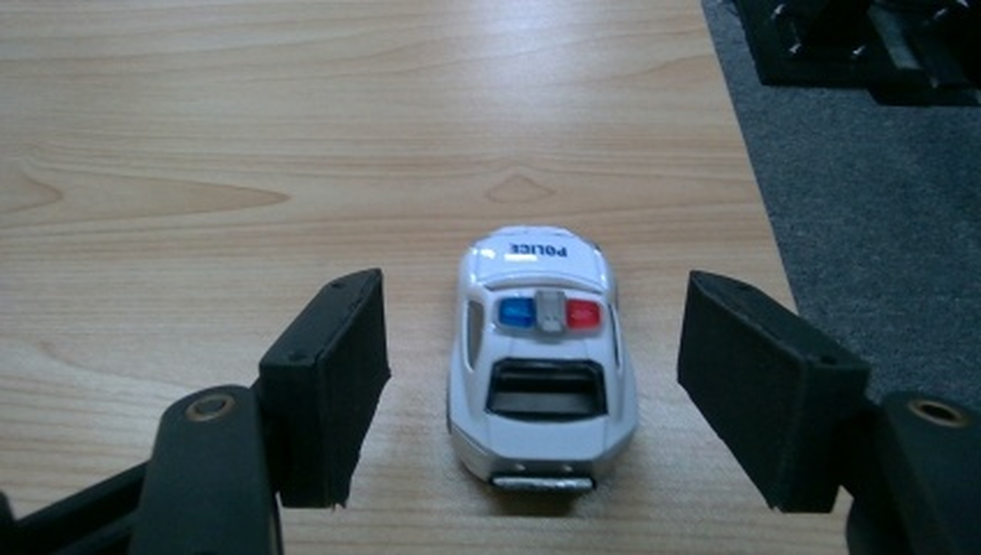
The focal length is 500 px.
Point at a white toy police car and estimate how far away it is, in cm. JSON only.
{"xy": [542, 387], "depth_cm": 10.1}
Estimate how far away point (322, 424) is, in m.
0.069
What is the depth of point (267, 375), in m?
0.068
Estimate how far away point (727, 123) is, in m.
0.177
